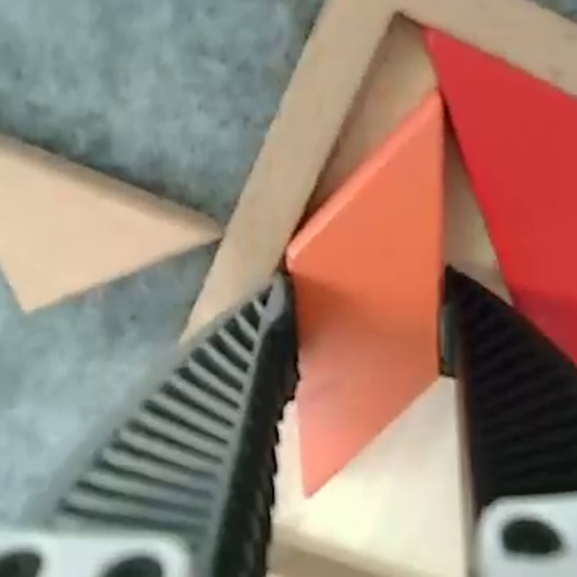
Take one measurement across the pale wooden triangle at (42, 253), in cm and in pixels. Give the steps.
Real size ≈ 2.6 cm
Opposite edges: (21, 307), (77, 164)
Size in pixels = √((77 − 21)² + (307 − 164)²) = 154 px
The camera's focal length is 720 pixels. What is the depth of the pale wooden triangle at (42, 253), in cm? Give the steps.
Depth = focal length × real size ÷ size in pixels = 720 × 2.6 ÷ 154 = 12.2 cm
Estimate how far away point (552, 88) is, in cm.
11.7
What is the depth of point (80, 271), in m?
0.121
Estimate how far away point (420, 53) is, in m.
0.119
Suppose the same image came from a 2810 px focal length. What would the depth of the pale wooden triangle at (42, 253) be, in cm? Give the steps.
Depth = focal length × real size ÷ size in pixels = 2810 × 2.6 ÷ 154 = 47.4 cm
